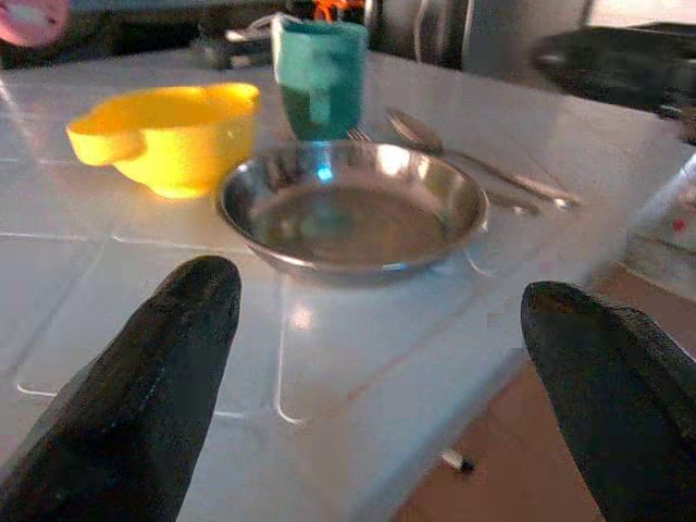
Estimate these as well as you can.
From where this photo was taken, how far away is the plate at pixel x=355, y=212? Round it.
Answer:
about 30cm
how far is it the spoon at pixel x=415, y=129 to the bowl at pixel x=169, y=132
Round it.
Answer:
about 22cm
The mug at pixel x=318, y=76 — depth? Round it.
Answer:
about 35cm
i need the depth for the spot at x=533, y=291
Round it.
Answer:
about 10cm
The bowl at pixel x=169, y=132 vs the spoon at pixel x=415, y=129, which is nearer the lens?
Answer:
the bowl
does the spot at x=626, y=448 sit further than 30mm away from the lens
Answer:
yes
